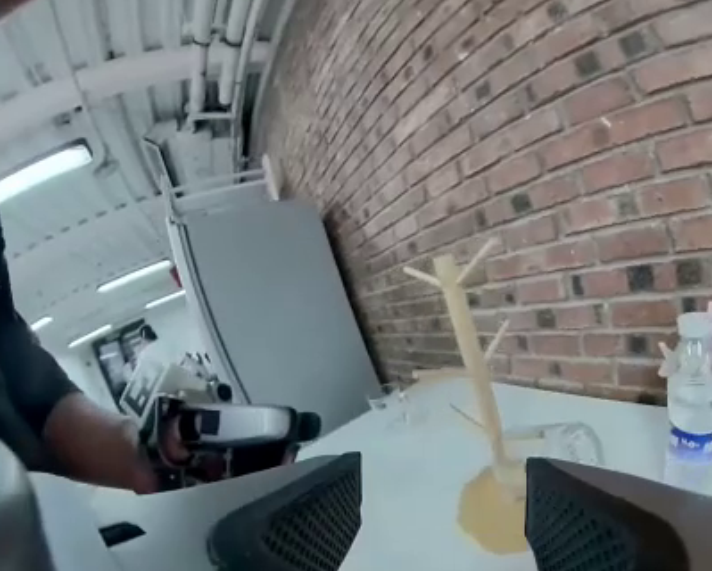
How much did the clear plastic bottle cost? The photo doesn't show what the bottle cost, so I can't tell.
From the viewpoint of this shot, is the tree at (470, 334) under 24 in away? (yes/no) yes
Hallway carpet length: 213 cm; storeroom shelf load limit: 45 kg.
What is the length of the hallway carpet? The hallway carpet is 213 cm long.
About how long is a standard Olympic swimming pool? A standard Olympic swimming pool is 50 metres long.
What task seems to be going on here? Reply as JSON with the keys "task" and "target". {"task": "moving a gripper toward a stand on a table", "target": "wooden stand with pegs"}
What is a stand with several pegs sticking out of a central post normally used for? It is normally used for hanging things such as mugs or jewellery.
